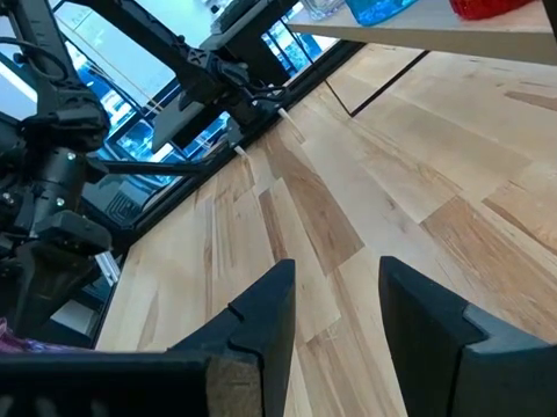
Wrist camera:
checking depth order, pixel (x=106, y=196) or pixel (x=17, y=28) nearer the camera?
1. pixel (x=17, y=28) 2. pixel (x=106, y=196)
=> 1.
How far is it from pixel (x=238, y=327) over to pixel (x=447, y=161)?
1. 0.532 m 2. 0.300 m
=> 2.
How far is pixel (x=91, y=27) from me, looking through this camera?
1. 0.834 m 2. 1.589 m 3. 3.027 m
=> 3.
